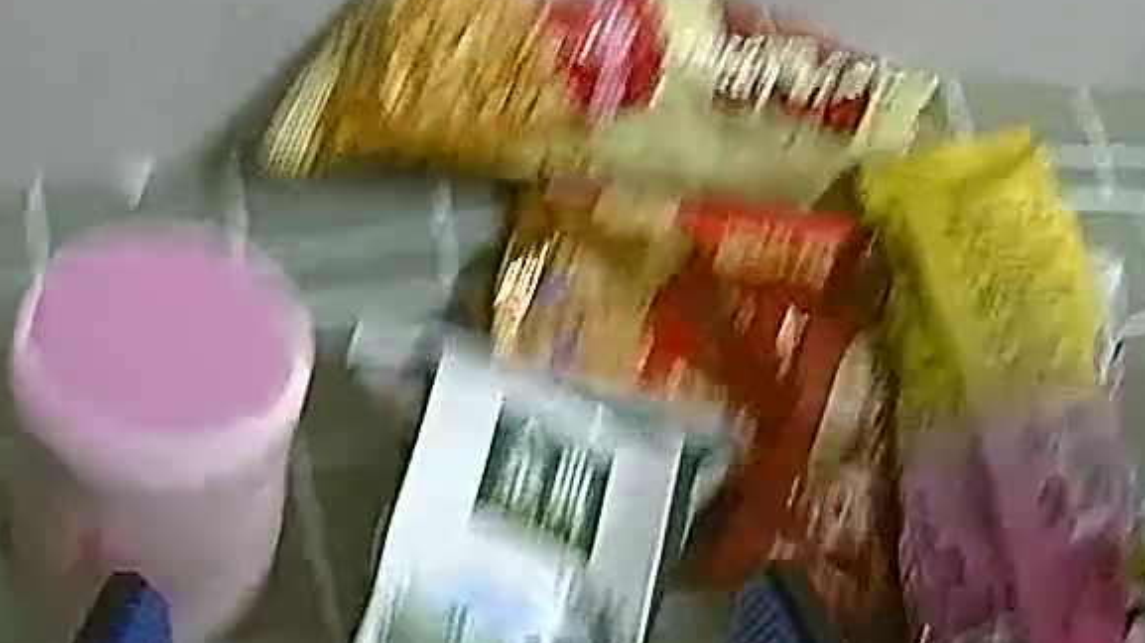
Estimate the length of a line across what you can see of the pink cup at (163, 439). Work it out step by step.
Real span ≈ 4.5 cm
Edges: (12, 408), (290, 465)
Apparent span = √((290 - 12)² + (465 - 408)²) = 284 px
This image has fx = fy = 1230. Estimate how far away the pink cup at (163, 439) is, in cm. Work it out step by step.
Depth = focal length · real span / apparent span = 1230 · 4.5 / 284 = 19.5 cm
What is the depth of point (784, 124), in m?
0.251
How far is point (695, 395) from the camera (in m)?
0.254
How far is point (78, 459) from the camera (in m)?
0.179
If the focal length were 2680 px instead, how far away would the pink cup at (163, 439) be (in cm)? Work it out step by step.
Depth = focal length · real span / apparent span = 2680 · 4.5 / 284 = 42.5 cm
